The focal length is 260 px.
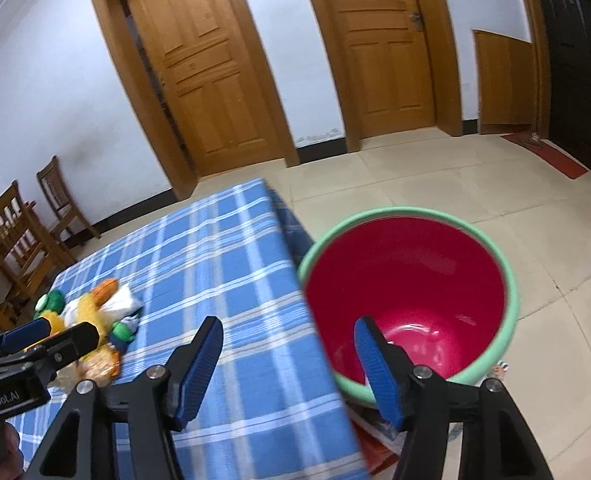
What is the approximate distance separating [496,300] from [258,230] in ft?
0.964

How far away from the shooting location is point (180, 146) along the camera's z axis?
78.50 inches

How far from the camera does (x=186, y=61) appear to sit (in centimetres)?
149.9

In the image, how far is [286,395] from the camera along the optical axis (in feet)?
0.545

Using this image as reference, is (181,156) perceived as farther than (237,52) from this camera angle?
Yes

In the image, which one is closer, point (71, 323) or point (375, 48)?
point (71, 323)

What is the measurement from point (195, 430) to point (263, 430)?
2.28 inches

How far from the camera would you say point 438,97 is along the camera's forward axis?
1.665m

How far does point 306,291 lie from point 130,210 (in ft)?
7.207

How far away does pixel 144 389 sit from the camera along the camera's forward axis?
0.060 m

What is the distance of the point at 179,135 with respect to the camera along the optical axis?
6.404 ft

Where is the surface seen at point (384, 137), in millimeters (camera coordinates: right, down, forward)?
(702, -812, 1871)

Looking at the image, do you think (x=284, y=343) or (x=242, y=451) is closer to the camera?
(x=242, y=451)

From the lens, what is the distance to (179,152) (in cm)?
187.1

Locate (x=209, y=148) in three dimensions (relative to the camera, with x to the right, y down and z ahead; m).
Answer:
(-0.696, -0.758, 1.982)

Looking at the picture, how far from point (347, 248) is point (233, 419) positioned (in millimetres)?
249

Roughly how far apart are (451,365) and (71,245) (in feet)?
10.246

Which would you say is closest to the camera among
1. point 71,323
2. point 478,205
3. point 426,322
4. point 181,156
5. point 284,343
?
point 284,343

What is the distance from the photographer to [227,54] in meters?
1.470

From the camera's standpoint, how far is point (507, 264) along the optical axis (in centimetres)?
20.0

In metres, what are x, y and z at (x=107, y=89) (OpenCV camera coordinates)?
(-1.317, -1.099, 1.278)

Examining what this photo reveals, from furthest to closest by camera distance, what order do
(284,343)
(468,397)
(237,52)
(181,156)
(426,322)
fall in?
(181,156), (237,52), (426,322), (284,343), (468,397)

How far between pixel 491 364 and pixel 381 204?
1.159 m
